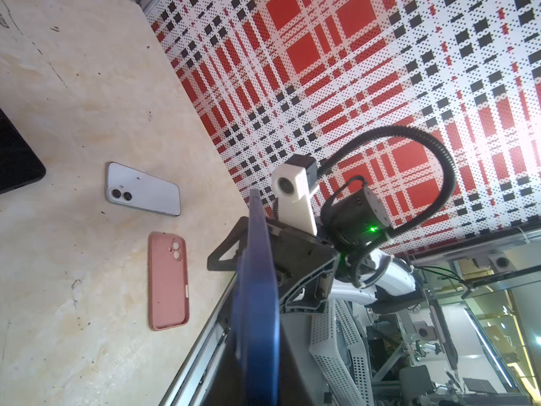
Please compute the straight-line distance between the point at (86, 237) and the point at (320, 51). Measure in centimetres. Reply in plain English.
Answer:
Measured point to point, the point at (86, 237) and the point at (320, 51) are 64.0 centimetres apart.
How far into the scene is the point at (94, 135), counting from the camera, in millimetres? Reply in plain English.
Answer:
The depth of the point at (94, 135) is 368 millimetres.
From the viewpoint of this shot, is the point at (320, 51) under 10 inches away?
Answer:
No
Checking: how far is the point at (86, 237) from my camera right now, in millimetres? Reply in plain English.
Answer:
The camera sees the point at (86, 237) at a depth of 308 millimetres.
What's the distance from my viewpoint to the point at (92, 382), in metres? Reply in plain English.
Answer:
The distance between the lens and the point at (92, 382) is 0.265 metres.
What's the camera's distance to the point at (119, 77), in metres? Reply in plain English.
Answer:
The camera sees the point at (119, 77) at a depth of 0.457 metres.
